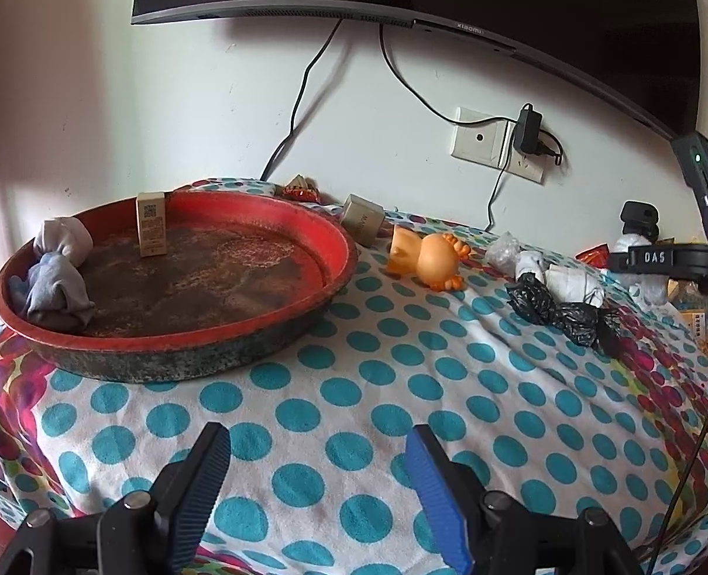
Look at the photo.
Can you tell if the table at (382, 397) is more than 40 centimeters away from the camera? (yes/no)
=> No.
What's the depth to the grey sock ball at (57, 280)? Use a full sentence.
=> The depth of the grey sock ball at (57, 280) is 18.5 centimeters.
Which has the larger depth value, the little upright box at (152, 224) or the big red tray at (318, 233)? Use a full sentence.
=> Of the pair the little upright box at (152, 224) and the big red tray at (318, 233), the one farther out is the big red tray.
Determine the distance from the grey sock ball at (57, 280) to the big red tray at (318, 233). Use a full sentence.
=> The distance from the grey sock ball at (57, 280) to the big red tray at (318, 233) is 26.2 centimeters.
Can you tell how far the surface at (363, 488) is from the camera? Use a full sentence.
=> From the lens, the surface at (363, 488) is about 15.4 centimeters away.
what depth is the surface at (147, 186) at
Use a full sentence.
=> The surface at (147, 186) appears at a camera distance of 58.7 centimeters.
